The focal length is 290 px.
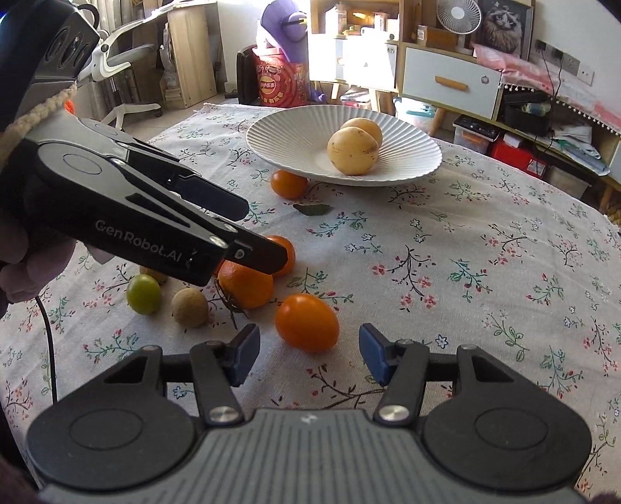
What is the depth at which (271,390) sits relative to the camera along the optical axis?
6.08 inches

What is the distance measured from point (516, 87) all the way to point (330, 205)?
3.224 feet

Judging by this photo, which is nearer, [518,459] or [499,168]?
[518,459]

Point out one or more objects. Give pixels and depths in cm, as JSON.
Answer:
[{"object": "brown fruit", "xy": [189, 306], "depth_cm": 17.9}, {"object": "white ribbed plate", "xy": [280, 136], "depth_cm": 31.3}, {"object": "smooth orange fruit", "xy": [307, 322], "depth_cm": 15.7}, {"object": "green leaf", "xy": [311, 209], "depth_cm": 26.8}, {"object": "green fruit", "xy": [144, 293], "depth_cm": 18.4}]

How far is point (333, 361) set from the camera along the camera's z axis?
165 millimetres

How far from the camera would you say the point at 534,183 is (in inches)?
11.84

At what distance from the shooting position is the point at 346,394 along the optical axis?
0.494 feet

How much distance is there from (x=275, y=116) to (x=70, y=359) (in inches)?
13.50

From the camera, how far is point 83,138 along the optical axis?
3.75 inches

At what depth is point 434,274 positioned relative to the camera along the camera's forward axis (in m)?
0.206

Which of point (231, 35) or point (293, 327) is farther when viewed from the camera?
point (231, 35)

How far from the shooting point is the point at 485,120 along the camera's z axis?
2.742 ft

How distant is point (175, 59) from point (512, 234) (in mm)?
1875

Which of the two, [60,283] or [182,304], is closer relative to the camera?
[182,304]

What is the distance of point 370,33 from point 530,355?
1198 millimetres

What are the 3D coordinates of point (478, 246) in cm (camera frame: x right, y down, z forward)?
(15.1, -1.4, 22.3)

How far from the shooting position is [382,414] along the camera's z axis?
0.056 metres

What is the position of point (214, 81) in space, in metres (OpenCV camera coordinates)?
(-0.642, -1.240, 1.618)
